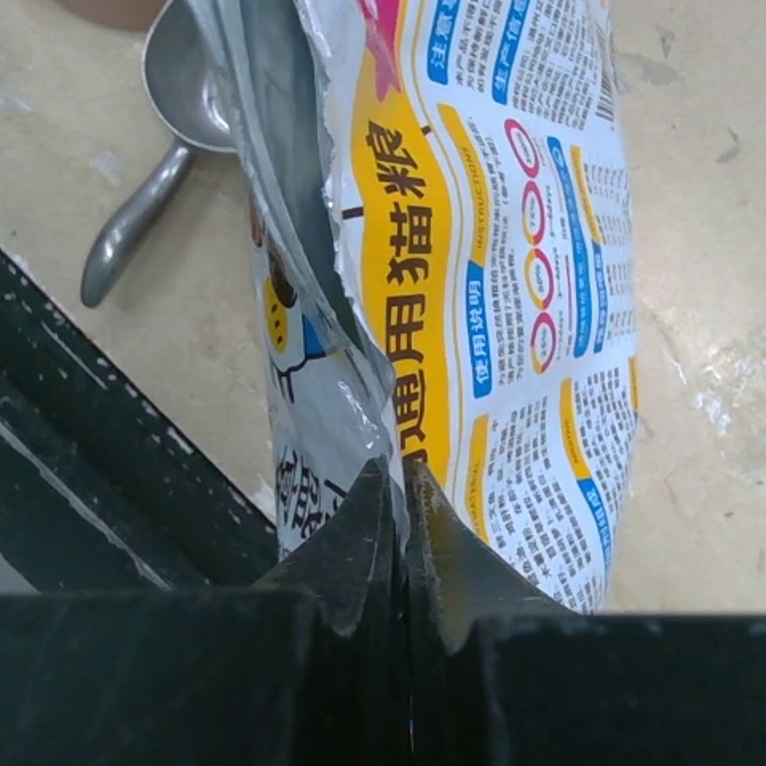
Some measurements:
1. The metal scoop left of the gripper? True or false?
true
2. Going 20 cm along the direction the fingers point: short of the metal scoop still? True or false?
true
